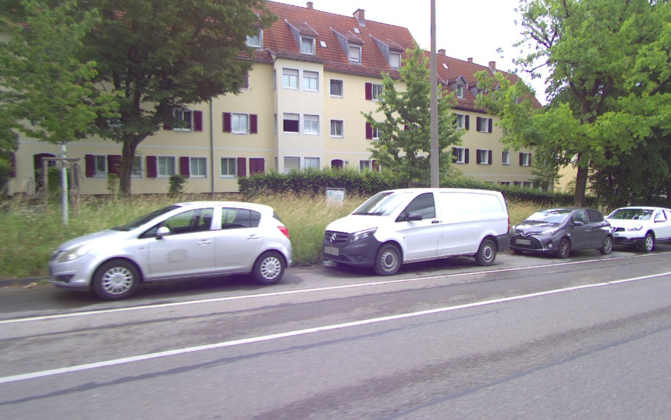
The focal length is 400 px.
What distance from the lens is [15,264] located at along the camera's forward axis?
7201 mm

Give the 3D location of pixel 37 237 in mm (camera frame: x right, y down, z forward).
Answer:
(-6006, 541, 8034)

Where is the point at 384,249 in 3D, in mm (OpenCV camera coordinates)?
(1038, 806, 8577)

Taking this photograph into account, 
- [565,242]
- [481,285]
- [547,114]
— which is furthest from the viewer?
[547,114]

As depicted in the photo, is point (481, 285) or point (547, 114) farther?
point (547, 114)

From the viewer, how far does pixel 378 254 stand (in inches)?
332

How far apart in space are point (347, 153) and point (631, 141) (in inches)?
699

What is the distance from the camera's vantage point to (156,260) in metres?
6.29

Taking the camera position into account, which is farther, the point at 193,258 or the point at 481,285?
the point at 481,285

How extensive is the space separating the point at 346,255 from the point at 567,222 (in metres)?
8.07

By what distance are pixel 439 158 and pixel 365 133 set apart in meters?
15.8

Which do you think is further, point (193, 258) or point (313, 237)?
point (313, 237)

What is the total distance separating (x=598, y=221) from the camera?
13444 mm

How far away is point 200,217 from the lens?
7.93 meters

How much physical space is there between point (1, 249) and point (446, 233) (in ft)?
29.5

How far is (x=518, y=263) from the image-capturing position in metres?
10.1

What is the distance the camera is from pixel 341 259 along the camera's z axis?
853cm

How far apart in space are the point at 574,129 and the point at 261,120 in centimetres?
1878

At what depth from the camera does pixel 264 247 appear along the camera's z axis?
737 centimetres

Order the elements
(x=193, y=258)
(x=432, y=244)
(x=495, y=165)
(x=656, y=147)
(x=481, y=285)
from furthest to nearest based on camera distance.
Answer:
(x=495, y=165) → (x=656, y=147) → (x=432, y=244) → (x=481, y=285) → (x=193, y=258)

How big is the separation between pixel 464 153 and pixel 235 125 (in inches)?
820

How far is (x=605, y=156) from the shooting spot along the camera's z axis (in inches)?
1044

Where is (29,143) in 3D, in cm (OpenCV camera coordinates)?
(-1675, -352, 2178)
